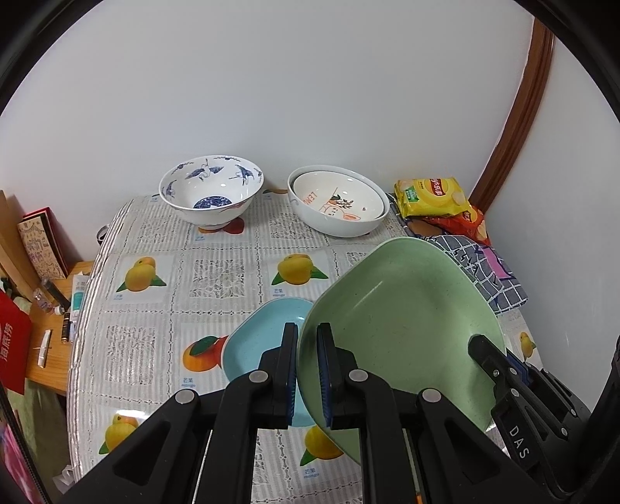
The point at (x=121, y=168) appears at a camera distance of 361 mm.
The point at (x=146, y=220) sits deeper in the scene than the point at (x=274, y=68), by 70 mm.
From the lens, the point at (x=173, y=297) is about 295 mm away.
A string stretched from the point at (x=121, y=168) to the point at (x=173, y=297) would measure 335 mm.
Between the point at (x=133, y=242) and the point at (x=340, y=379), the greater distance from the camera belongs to the point at (x=133, y=242).
